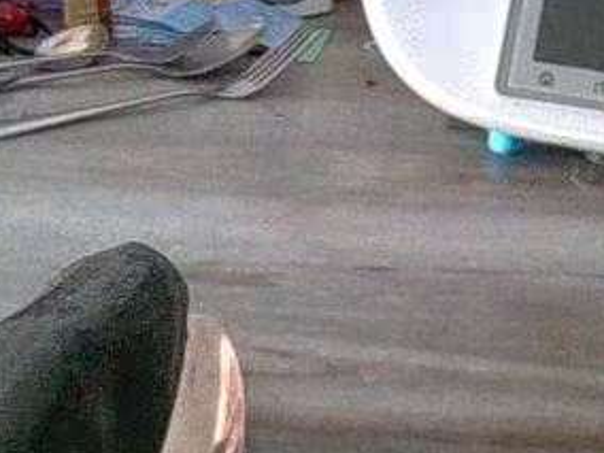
**Question:** Which is the more distant of point 211,368 and point 64,315?
**Answer:** I'd go with point 211,368.

**Question:** Which is the more distant of point 156,313 and point 171,79?
**Answer:** I'd go with point 171,79.

**Question:** Which is the more distant of point 256,424 and point 222,73?
**Answer:** I'd go with point 222,73.

